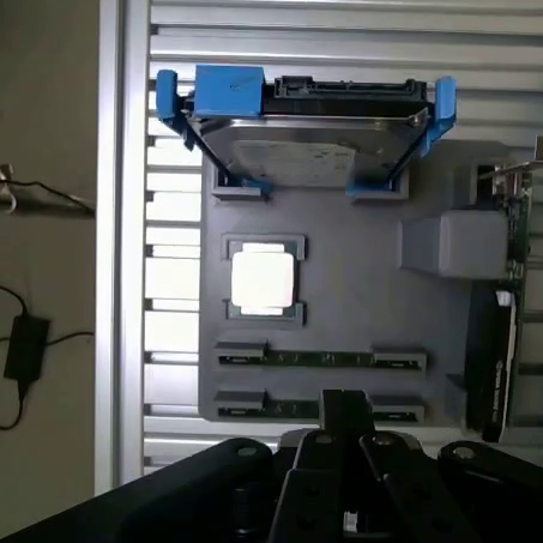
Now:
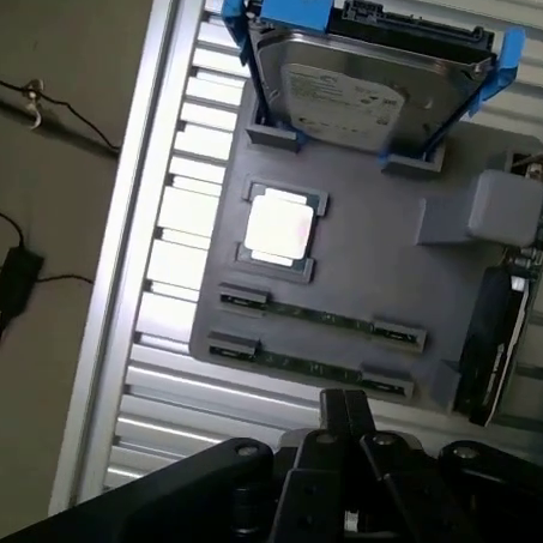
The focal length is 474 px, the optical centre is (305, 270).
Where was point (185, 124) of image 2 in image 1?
[152, 193]
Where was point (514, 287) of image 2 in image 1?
[501, 302]
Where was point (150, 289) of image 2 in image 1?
[150, 360]
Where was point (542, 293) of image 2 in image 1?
[532, 293]
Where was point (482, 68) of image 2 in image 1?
[421, 118]
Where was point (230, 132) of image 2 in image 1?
[198, 193]
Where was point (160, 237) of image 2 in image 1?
[150, 308]
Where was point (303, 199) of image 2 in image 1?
[281, 247]
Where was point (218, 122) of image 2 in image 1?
[185, 185]
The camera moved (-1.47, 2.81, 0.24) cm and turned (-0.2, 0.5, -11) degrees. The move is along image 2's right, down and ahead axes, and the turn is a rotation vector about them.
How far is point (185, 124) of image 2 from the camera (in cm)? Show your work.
In image 1: (152, 193)
Lens distortion: small
Without the rotation = (152, 193) rotated by (0.2, -0.5, 11) degrees = (165, 163)
Parallax in y = 163 - 124 = 39 px
Pixels from centre = 163 - 270 = -107 px
Depth = (focal length * move down - pixels from centre * move ahead) / parallax = (474 * 2.81 - (-107) * 0.24) / 39 = (1331.94 - (-25.68)) / 39 = 1357.62 / 39 = 34.8 cm
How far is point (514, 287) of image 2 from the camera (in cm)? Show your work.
In image 1: (501, 302)
Lens distortion: small
Without the rotation = (501, 302) rotated by (0.2, -0.5, 11) degrees = (487, 337)
Parallax in y = 337 - 287 = 50 px
Pixels from centre = 337 - 270 = 67 px
Depth = (focal length * move down - pixels from centre * move ahead) / parallax = (474 * 2.81 - 67 * 0.24) / 50 = (1331.94 - 16.08) / 50 = 1315.86 / 50 = 26.3 cm
